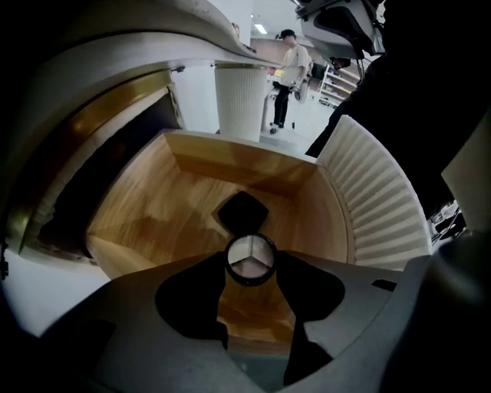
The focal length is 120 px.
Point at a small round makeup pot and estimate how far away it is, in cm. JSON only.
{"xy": [251, 260], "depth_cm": 9.7}
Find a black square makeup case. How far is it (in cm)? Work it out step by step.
Location: (243, 213)
Edge pixels: (226, 201), (259, 228)
Apparent span = √((259 - 226)² + (228 - 201)²) = 43 px
Actual span ≈ 7.4 cm
Distance from the camera = focal length · actual span / apparent span = 120 · 7.4 / 43 = 20.7 cm
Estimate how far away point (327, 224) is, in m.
0.138
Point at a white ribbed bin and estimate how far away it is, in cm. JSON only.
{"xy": [239, 104], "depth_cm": 49.1}
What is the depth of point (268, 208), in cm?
22.1
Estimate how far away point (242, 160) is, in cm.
18.4
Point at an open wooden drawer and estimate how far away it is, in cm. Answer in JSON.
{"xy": [154, 208], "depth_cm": 19.2}
